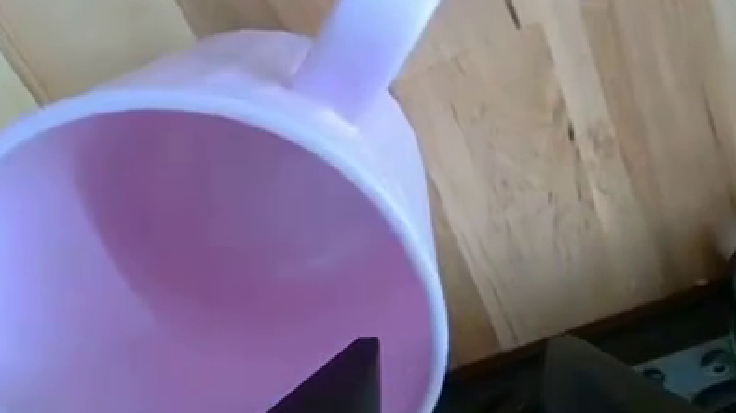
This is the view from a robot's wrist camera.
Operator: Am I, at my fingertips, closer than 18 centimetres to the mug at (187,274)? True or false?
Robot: True
